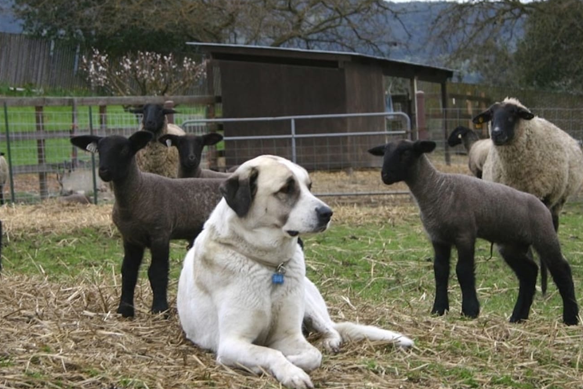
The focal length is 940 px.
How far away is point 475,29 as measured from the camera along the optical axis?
29.6m

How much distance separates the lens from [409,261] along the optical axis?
32.8 feet

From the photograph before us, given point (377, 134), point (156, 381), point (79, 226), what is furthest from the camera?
point (377, 134)

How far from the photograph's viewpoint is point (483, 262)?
10.3 m

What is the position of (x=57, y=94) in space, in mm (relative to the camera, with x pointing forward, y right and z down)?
(36173, -8990, -3831)

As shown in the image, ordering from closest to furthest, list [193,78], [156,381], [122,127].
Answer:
[156,381] < [122,127] < [193,78]

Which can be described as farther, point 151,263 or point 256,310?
point 151,263

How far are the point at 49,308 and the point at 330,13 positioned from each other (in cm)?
2771

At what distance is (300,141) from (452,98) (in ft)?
22.2

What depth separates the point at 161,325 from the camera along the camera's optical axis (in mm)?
5838

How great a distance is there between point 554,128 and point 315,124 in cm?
1162

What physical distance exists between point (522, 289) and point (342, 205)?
8.91 metres

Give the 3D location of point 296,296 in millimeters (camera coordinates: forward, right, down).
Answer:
(4893, 26, 528)

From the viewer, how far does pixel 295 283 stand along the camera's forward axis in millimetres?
4909

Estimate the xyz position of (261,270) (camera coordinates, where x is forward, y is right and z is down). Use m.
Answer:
(4.86, -0.15, 0.39)

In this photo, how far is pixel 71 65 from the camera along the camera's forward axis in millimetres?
38697

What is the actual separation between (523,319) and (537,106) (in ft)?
70.3

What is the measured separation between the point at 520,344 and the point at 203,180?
3.39 m

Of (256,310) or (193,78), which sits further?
(193,78)

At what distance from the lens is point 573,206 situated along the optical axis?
17.0 meters

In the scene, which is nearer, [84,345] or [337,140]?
[84,345]

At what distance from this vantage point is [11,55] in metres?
38.1

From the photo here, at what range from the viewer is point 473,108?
28.0 metres
